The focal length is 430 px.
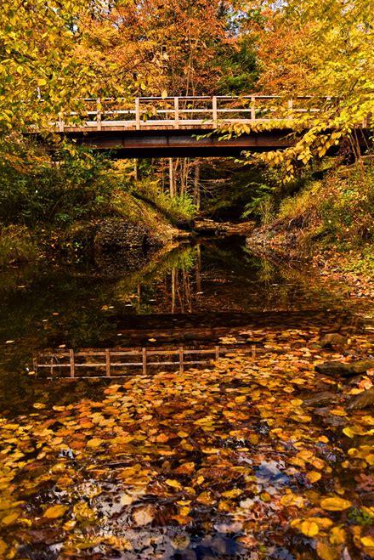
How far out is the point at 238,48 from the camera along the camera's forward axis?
3261 cm

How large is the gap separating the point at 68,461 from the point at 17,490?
0.47 metres

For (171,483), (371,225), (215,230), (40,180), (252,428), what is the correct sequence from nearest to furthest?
(171,483)
(252,428)
(371,225)
(40,180)
(215,230)

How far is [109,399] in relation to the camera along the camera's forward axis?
468 centimetres

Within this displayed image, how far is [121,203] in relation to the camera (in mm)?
21970

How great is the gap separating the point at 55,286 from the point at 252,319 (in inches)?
242

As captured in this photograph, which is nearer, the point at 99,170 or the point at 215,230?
the point at 99,170

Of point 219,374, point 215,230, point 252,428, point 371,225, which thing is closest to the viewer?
point 252,428

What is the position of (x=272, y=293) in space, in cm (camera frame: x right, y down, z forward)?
(201, 32, 1016)

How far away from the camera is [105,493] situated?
3.11 meters

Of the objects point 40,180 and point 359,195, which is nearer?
point 359,195

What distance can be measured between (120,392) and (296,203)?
55.4ft

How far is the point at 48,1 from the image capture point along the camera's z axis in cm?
582

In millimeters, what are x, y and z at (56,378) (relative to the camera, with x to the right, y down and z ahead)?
(-1627, 1229, 5357)

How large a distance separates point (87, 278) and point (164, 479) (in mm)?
10552

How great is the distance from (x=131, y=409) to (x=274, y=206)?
20392 millimetres

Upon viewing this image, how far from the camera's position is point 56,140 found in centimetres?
921

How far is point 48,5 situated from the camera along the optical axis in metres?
5.84

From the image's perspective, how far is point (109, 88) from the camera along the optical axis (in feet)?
24.4

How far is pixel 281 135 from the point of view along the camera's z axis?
2129cm

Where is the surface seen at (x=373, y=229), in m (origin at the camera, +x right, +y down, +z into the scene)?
(5.48, -1.50, 12.76)

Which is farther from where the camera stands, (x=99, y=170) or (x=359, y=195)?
(x=99, y=170)

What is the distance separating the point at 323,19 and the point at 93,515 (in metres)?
8.25
